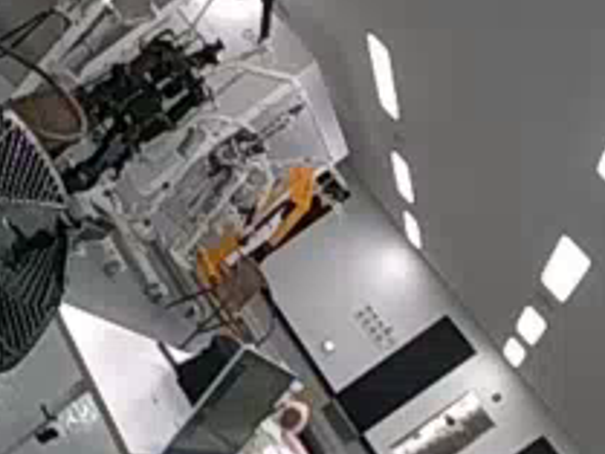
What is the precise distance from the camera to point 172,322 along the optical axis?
4492 millimetres

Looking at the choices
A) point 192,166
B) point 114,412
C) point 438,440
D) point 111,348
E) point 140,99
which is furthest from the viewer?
point 438,440

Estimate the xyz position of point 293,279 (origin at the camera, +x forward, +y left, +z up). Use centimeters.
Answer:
(874.8, 13.8, -72.4)

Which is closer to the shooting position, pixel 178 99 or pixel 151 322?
pixel 178 99

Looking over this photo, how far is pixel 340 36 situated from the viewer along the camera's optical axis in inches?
257.41

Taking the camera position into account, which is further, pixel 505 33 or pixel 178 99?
pixel 505 33

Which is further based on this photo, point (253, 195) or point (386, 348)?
point (386, 348)

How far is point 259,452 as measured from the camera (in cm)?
154.8

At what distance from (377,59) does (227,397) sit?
5231 millimetres

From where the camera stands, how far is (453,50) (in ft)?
14.760

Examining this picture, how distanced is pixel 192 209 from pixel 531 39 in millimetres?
3039

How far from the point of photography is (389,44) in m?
5.505

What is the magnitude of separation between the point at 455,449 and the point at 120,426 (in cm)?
821.2

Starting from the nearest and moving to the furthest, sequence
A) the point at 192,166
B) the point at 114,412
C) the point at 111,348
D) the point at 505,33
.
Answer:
the point at 114,412 < the point at 111,348 < the point at 505,33 < the point at 192,166

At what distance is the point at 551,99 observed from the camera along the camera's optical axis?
3.757 meters

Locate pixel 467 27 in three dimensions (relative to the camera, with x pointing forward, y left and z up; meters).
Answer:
(4.081, -1.042, 1.274)

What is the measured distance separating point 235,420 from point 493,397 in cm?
801.6

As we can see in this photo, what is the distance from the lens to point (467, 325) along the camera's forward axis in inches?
343.31

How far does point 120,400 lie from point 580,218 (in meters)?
3.998

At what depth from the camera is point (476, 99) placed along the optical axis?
4680mm

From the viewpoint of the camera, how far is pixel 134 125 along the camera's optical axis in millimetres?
3252

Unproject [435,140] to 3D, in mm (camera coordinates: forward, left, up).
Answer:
(5966, -1229, 811)

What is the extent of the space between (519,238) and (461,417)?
3.735 m
